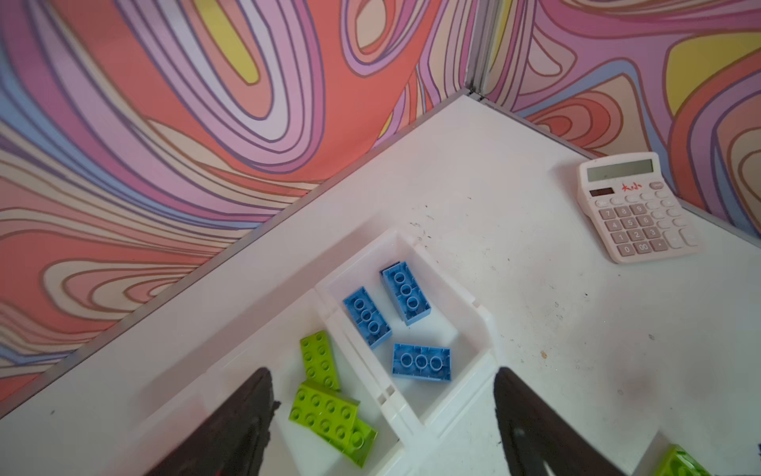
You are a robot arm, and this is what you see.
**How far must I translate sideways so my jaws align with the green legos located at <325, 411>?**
5.4 centimeters to the left

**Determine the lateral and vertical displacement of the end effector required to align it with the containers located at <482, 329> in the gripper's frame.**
10.4 centimeters to the right, then 11.7 centimeters down

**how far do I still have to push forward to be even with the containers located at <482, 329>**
14.0 centimeters

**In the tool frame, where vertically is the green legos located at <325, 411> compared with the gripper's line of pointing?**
17.6 centimeters down

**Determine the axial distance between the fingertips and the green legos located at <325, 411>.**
10.0 centimeters

